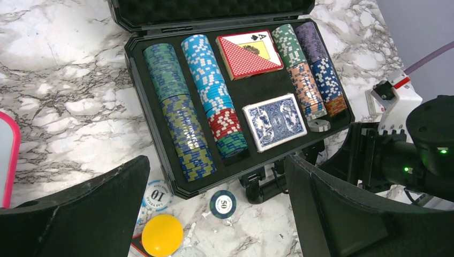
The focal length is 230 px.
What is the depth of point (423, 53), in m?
0.587
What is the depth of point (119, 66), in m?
0.322
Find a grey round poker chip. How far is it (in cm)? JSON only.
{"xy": [319, 125], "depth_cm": 36.4}
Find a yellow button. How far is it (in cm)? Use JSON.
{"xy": [163, 229], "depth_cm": 28.6}
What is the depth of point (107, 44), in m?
0.322
